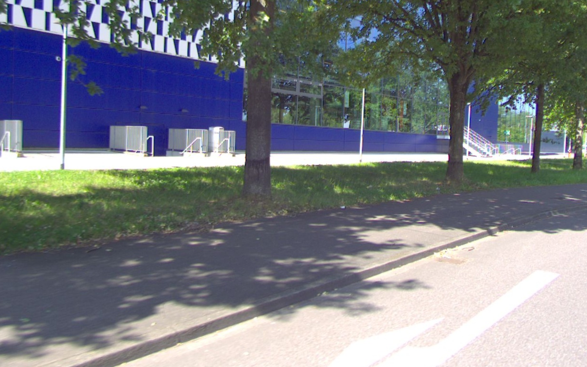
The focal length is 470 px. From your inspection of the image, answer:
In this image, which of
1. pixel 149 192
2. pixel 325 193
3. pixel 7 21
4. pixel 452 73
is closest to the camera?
pixel 7 21

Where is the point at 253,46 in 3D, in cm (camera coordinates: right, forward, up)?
(-71, 822, 232)

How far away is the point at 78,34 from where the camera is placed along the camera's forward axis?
704 cm

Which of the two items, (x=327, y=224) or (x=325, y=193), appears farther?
(x=325, y=193)

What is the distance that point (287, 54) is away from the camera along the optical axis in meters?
8.91

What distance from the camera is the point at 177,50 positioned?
24.0 metres

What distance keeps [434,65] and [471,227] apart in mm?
8556

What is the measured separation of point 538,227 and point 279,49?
6.18 meters

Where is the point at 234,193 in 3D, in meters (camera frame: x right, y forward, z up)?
(-1.32, 10.59, -0.21)

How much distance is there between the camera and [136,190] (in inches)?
439

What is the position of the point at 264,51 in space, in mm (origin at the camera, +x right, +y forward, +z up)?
(-561, 9044, 2450)

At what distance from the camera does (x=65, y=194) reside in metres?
9.80

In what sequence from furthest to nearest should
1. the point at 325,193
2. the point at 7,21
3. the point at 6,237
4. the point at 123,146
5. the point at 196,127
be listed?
the point at 196,127 > the point at 123,146 > the point at 325,193 > the point at 7,21 > the point at 6,237

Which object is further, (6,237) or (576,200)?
(576,200)

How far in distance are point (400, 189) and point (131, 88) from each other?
14328 mm

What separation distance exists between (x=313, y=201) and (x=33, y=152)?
13.3m

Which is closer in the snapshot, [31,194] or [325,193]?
[31,194]

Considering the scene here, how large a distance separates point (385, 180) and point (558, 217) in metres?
6.50

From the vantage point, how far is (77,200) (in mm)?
9033

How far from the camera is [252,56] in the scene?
30.6ft

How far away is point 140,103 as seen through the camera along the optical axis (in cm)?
2273

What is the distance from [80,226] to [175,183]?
219 inches

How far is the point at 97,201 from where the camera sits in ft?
30.1
